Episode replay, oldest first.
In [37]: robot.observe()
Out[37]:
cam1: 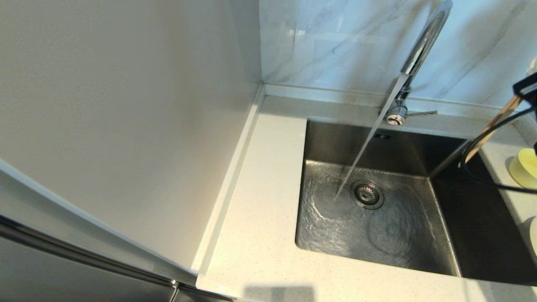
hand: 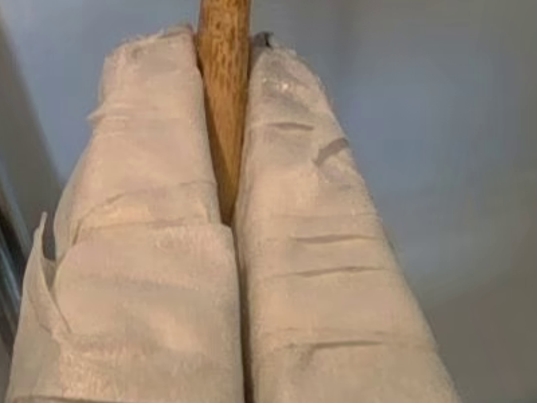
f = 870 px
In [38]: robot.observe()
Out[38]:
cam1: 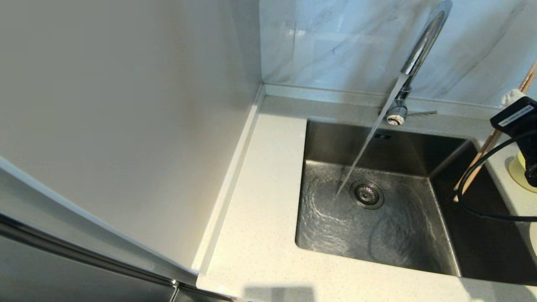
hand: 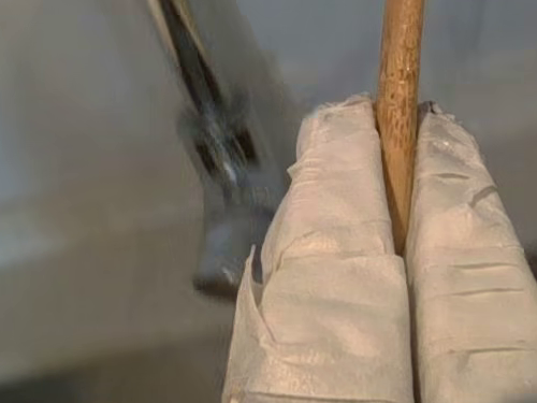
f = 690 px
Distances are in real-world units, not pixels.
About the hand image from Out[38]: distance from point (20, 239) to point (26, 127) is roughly 3.4 inches
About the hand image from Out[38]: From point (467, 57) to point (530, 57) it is 1.6 inches.
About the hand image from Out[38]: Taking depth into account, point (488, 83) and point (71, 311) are 12.3 inches apart.
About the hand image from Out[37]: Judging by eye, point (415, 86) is 17.6 inches from the camera.
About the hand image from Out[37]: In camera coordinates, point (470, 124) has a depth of 18.5 inches.
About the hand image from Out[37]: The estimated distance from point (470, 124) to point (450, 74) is 1.3 inches.
